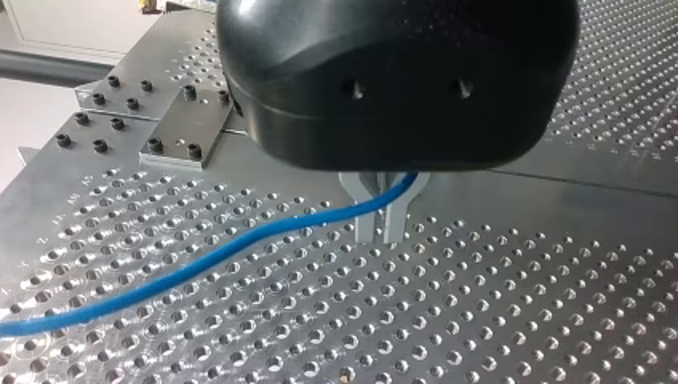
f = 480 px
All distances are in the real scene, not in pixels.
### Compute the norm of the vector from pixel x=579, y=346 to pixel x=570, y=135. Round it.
They're about 23 centimeters apart.

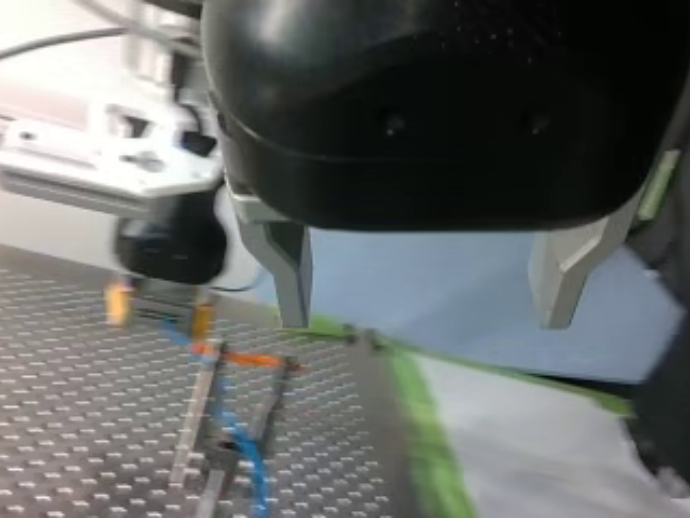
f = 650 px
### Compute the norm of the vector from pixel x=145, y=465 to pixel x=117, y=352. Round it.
They're about 14 centimeters apart.

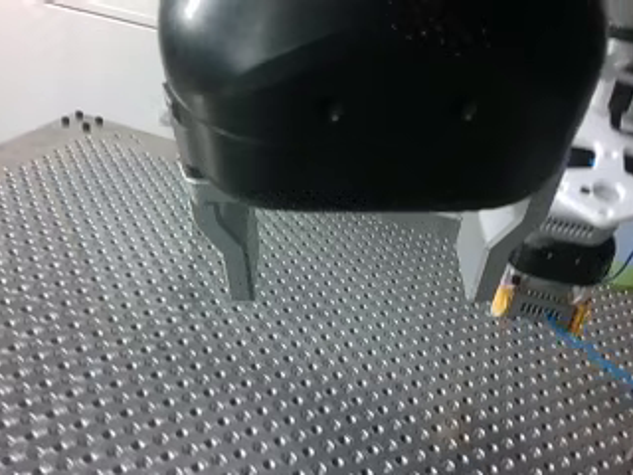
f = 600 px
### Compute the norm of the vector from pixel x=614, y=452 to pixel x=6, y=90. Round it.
They're about 145 centimeters apart.

